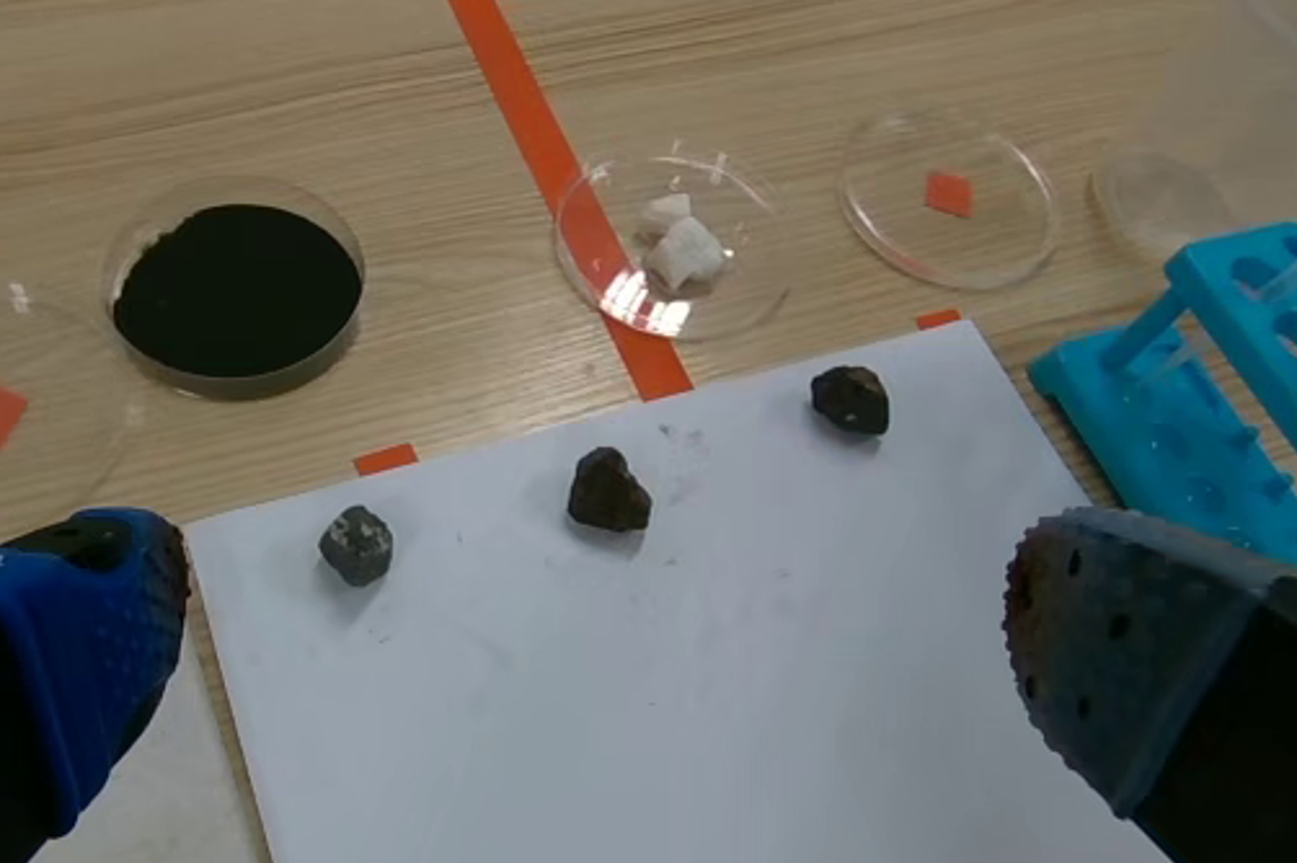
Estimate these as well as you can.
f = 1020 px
If the arm's fingers were set just wide enough for the round black-filled dish at pixel (236, 288), would they be too wide for the dark stone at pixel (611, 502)? Answer in JSON. -> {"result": "yes"}
In a smallest-to-largest lineup, would putting the round black-filled dish at pixel (236, 288) before the dark stone be a mistake? Answer in JSON. -> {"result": "yes"}
If you cut the picture in two and binned the half without the round black-filled dish at pixel (236, 288), which half, left or right, did you bin? Answer in JSON. -> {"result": "right"}
